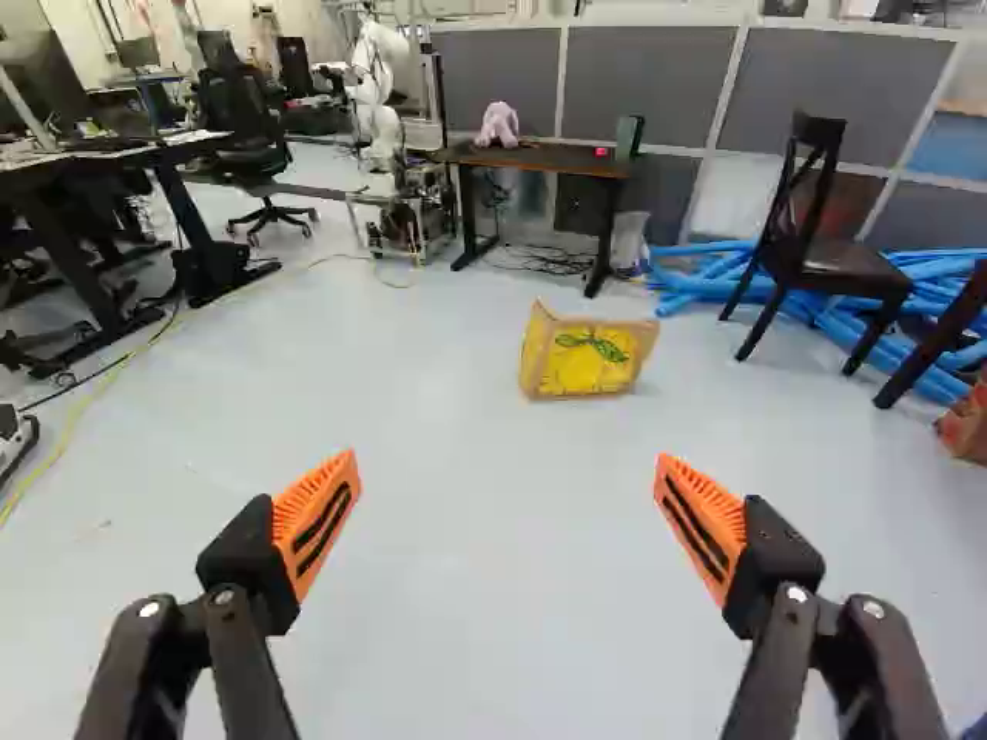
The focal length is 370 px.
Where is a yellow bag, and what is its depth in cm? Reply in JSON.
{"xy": [585, 356], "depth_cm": 138.0}
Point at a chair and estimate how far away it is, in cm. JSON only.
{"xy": [825, 264], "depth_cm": 133.2}
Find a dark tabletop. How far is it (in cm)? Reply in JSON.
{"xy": [532, 161], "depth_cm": 176.9}
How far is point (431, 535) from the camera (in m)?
1.014
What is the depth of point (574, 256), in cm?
245.5
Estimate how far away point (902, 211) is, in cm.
173.2
